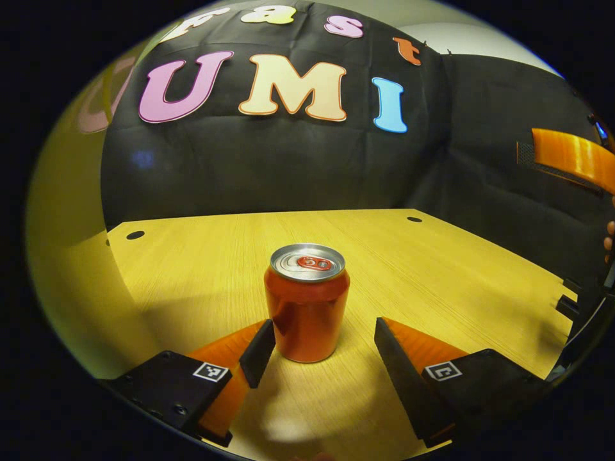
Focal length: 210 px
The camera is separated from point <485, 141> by 55 centimetres.
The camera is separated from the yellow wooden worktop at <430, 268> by 29 centimetres.
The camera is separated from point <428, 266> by 30 centimetres.
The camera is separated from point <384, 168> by 67 centimetres.
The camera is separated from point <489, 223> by 53 centimetres.
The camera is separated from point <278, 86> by 46 centimetres.
